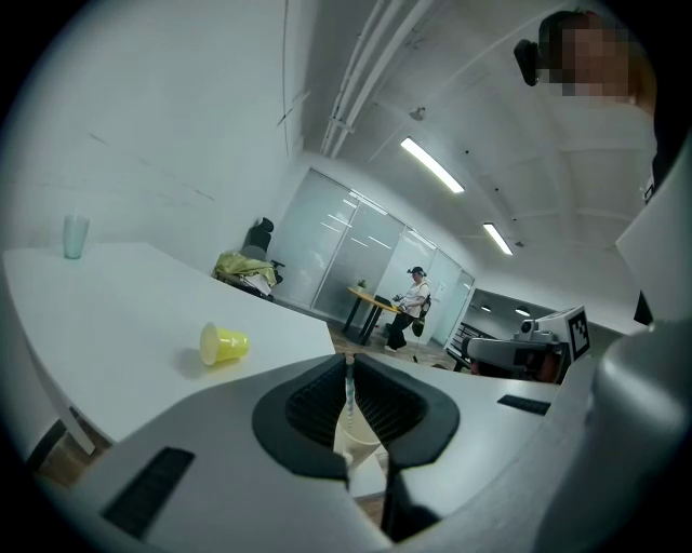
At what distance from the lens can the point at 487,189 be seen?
236.4 cm

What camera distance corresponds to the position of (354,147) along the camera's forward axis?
255.0 cm

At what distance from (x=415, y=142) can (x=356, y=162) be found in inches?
51.79

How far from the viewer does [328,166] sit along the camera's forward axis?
251.7 centimetres

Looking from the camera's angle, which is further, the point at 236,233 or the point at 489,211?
the point at 489,211

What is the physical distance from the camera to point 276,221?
2412 mm

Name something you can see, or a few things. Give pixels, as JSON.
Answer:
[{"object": "straw", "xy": [349, 381]}, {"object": "cup", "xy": [356, 437]}]

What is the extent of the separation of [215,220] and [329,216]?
1846 millimetres

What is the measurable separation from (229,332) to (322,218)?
2628 millimetres

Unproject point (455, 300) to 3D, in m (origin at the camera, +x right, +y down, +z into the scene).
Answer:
(2.861, 0.662, 3.852)

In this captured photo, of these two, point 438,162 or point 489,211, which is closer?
point 438,162

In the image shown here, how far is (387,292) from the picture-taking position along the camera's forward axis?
123.83 inches

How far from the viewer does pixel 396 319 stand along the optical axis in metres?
2.73

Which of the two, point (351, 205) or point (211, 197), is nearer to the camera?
point (211, 197)

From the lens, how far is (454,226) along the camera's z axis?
11.258 ft

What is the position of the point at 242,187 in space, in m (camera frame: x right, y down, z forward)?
(-0.972, -0.822, 1.250)

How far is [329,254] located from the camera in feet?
9.02

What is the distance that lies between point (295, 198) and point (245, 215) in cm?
106.0
